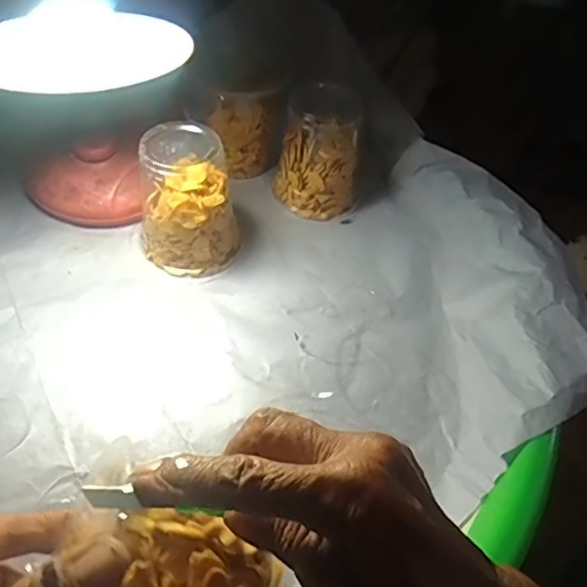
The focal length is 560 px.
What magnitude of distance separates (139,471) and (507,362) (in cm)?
23.8

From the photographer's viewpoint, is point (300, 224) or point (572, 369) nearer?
point (572, 369)

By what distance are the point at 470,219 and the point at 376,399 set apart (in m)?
0.169

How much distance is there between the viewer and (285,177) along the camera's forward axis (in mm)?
476

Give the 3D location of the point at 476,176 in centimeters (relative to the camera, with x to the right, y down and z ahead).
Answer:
(14.5, -9.3, 44.9)

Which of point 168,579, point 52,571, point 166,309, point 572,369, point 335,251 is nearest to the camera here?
point 52,571

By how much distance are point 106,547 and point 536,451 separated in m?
0.225

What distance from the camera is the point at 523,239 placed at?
1.322 ft

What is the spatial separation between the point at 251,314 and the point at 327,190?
0.433ft

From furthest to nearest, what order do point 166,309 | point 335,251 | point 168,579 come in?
point 335,251
point 166,309
point 168,579

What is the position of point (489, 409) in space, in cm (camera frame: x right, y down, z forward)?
(11.9, 7.0, 34.1)

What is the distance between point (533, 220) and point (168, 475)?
324mm

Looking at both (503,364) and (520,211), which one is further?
(520,211)

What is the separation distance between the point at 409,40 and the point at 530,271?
34.2 cm

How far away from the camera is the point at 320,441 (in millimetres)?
222

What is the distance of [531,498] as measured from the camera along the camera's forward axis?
295mm

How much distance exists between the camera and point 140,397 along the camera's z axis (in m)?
0.347

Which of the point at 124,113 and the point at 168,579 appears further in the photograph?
the point at 124,113

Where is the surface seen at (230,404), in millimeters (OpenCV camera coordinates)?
(-38, 68, 343)

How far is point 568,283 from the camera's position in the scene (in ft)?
1.227

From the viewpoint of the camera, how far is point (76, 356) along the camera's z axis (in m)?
0.366

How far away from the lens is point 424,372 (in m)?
0.381

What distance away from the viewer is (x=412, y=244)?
0.455 meters
